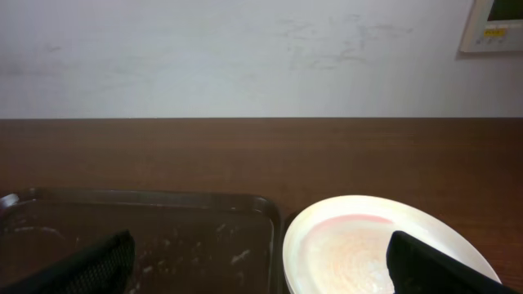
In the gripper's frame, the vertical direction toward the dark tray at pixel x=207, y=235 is down.
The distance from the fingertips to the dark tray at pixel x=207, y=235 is 24.0 cm.
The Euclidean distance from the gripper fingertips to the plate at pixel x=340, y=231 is 24.2 cm.
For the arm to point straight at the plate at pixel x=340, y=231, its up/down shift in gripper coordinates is 14.7 cm down.
